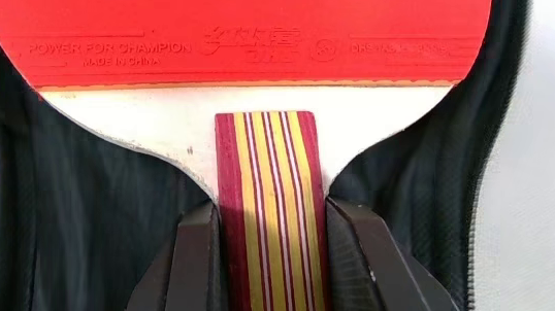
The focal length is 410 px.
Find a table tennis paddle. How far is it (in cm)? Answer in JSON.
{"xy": [155, 30], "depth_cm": 10.5}
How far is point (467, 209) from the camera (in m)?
0.117
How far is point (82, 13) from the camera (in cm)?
10.3
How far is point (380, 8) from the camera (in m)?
0.113
